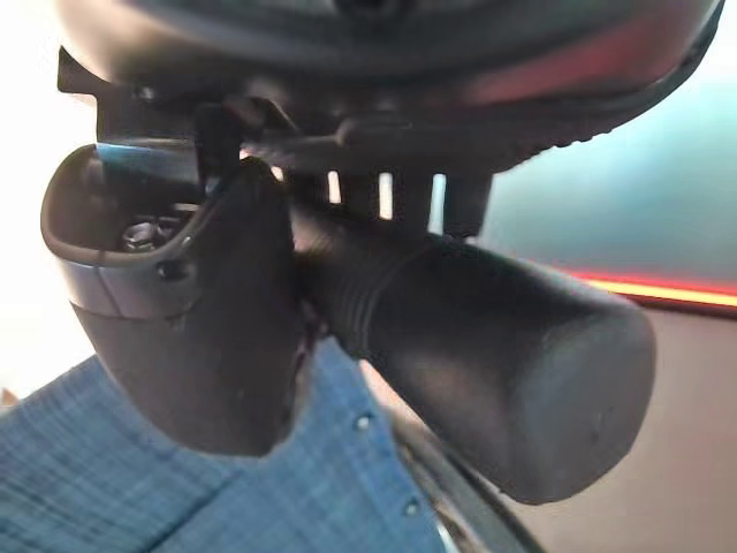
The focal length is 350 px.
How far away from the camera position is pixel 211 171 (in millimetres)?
58

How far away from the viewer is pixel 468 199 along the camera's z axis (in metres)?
0.093

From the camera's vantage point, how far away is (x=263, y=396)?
81 mm

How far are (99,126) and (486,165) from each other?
0.222 ft

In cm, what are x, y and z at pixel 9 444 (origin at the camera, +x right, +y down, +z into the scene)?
(-10.5, 4.5, 9.9)

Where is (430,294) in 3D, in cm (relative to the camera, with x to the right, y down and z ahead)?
(1.2, 0.1, 6.7)

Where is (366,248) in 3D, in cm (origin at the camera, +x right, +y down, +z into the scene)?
(0.0, -0.9, 8.1)

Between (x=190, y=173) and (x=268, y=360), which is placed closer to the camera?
(x=190, y=173)

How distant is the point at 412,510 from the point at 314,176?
222 mm

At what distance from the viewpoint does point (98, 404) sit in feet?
0.366

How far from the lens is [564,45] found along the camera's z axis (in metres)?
0.041

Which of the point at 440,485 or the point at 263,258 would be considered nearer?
the point at 263,258

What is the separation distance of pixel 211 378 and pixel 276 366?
0.016 m

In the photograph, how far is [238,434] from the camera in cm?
8.1

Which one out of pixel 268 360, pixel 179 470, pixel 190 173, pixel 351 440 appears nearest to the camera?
pixel 190 173

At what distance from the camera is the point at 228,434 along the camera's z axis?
8.0 centimetres

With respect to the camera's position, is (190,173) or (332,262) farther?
(332,262)

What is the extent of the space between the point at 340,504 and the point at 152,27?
210 mm

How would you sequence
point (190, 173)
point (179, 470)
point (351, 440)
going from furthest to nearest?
point (351, 440), point (179, 470), point (190, 173)

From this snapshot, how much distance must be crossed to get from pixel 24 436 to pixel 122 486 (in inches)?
1.45

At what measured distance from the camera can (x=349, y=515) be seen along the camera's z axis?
0.193m

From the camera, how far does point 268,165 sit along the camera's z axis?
0.070 m

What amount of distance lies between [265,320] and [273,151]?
0.035 meters
